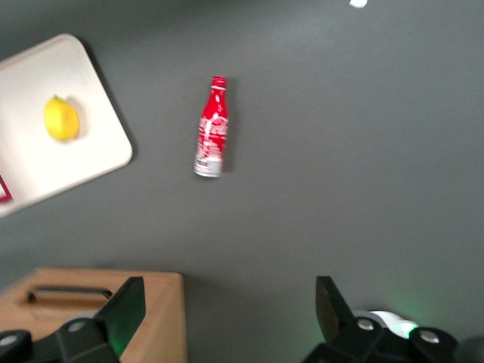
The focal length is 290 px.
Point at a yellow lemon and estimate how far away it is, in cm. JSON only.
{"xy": [61, 119], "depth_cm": 51.3}
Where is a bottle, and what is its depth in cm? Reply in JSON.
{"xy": [214, 120], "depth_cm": 51.4}
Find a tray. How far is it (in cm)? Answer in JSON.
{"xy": [41, 166], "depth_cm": 56.7}
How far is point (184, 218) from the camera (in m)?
0.587
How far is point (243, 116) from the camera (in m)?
0.540
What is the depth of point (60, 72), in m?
0.526
